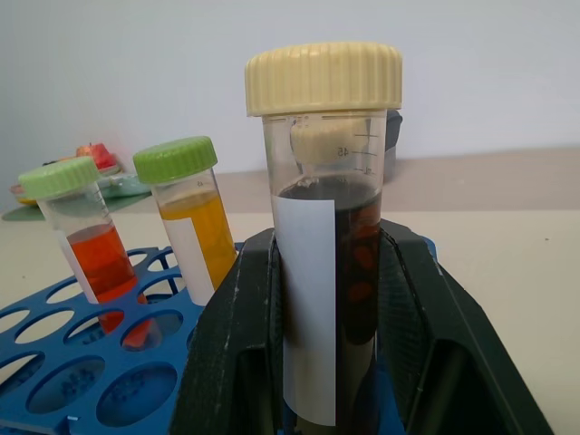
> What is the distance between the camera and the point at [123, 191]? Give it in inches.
The point at [123, 191] has a depth from the camera of 24.7in.
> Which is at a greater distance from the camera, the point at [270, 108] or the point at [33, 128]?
Of the point at [270, 108] and the point at [33, 128], the more distant from the viewpoint is the point at [33, 128].
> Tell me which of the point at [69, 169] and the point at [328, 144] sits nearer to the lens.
Of the two, the point at [69, 169] and the point at [328, 144], the one nearest the camera is the point at [328, 144].
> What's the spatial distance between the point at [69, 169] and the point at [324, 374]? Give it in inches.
The Euclidean distance from the point at [69, 169] to the point at [324, 374] measures 6.2in.
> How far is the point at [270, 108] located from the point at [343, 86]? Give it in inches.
The real-world distance between the point at [270, 108] and the point at [343, 86] is approximately 0.6in.
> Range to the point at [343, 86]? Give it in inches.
The distance between the camera and the point at [343, 86] comes out to 2.6in.
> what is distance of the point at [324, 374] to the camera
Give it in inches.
The point at [324, 374] lies at roughly 3.2in from the camera.
